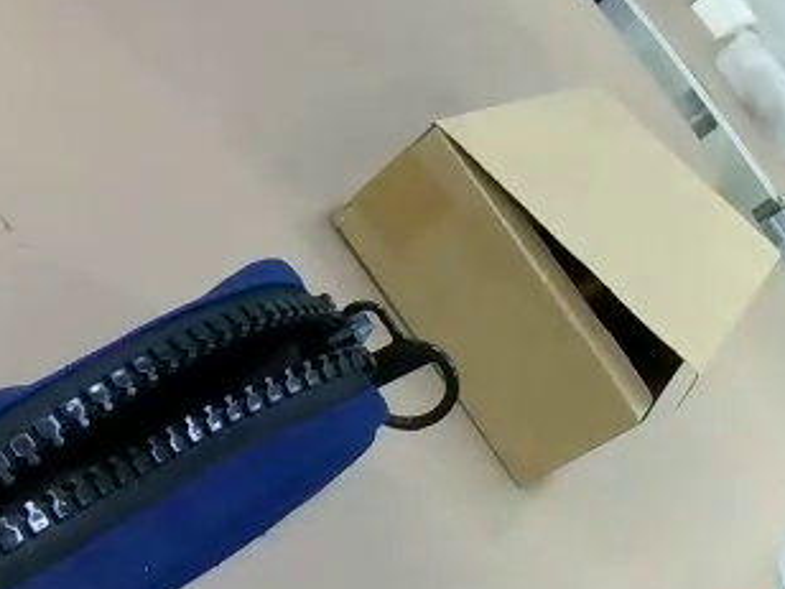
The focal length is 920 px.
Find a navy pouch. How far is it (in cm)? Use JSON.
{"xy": [24, 518], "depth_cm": 22.7}
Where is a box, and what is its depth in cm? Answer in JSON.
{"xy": [541, 238], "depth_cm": 45.4}
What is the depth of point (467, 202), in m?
0.446
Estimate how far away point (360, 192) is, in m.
0.478
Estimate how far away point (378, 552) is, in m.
0.415
